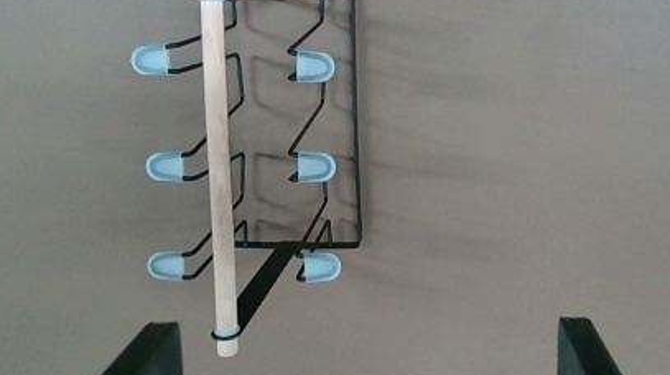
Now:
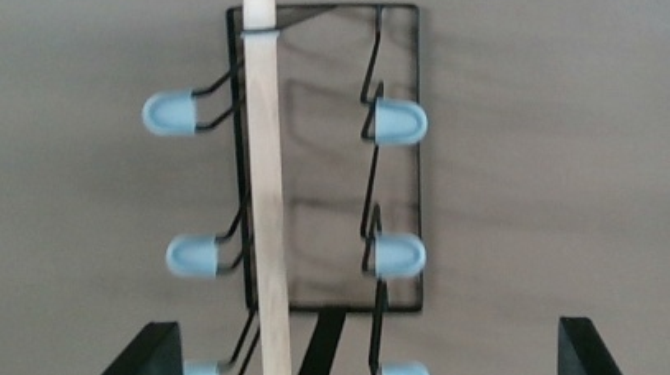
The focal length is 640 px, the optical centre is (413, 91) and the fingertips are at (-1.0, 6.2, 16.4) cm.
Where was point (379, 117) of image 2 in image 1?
[299, 63]
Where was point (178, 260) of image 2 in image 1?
[154, 169]
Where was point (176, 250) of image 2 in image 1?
[153, 162]
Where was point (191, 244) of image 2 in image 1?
[164, 158]
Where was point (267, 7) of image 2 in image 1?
out of view
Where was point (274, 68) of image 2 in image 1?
[221, 22]
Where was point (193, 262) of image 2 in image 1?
[165, 169]
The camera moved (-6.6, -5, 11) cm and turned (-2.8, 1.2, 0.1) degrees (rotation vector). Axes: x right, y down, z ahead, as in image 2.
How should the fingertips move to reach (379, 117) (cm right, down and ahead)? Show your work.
In image 1: (299, 63)
Lens distortion: small
Without the rotation = (299, 63) rotated by (2.8, -1.2, -0.1) degrees = (285, 32)
Disparity in x = 285 - 379 = -94 px
Pixels from centre = 285 - 413 = -128 px
Depth = (focal length * move right - pixels from centre * move ahead) / disparity = (640 * (-6.6) - (-128) * 11) / (-94) = (-4224 - (-1408)) / (-94) = -2816 / (-94) = 30.0 cm
Right of the camera = (x - centre x) * depth / focal length = (379 - 413) * 30.0 / 640 = -1.6 cm
Down from the camera = (y - centre y) * depth / focal length = (117 - 91) * 30.0 / 640 = 1.2 cm
Offset = (right, down, depth) - fingertips = (-1.6, 1.2, 30.0) - (-1.0, 6.2, 16.4) = (-0.6, -5.0, 13.6) cm
If I closed now, would that point be between the fingertips? no
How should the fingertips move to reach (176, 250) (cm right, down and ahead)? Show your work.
In image 1: (153, 162)
Lens distortion: small
Without the rotation = (153, 162) rotated by (2.8, -1.2, -0.1) degrees = (138, 131)
Disparity in y = 131 - 250 = -119 px
Pixels from centre = 131 - 91 = 40 px
Depth = (focal length * move down - pixels from centre * move ahead) / disparity = (640 * (-5) - 40 * 11) / (-119) = (-3200 - 440) / (-119) = -3640 / (-119) = 30.6 cm
Right of the camera = (x - centre x) * depth / focal length = (176 - 413) * 30.6 / 640 = -11.3 cm
Down from the camera = (y - centre y) * depth / focal length = (250 - 91) * 30.6 / 640 = 7.6 cm
Offset = (right, down, depth) - fingertips = (-11.3, 7.6, 30.6) - (-1.0, 6.2, 16.4) = (-10.3, 1.4, 14.2) cm
If I closed now, would that point be between the fingertips? no
